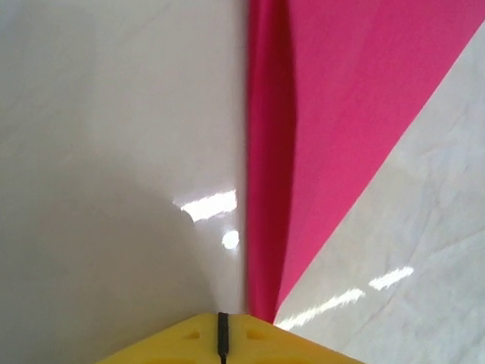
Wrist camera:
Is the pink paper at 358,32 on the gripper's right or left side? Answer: I'd say right.
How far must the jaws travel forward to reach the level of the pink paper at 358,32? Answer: About 2.9cm, forward only.
